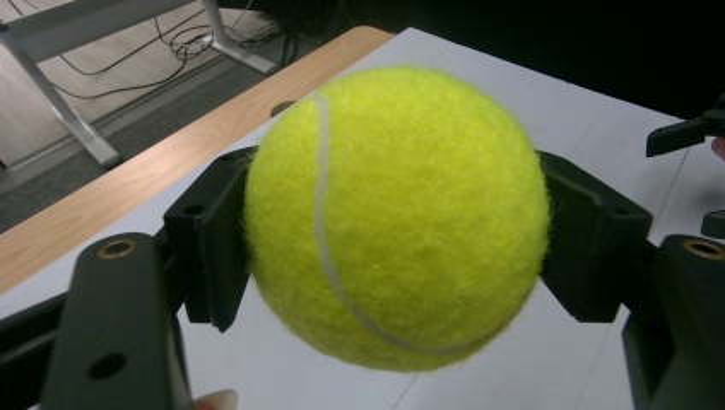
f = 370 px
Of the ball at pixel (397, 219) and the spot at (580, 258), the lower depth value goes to the ball at pixel (397, 219).
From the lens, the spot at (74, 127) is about 57.7 inches away.
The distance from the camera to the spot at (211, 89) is 66.9 inches.
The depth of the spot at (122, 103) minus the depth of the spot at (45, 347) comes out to 62.1 inches.
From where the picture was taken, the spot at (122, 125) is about 60.6 inches away.
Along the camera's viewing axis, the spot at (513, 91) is 18.6 inches out.
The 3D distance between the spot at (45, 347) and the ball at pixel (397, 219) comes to 2.6 inches.
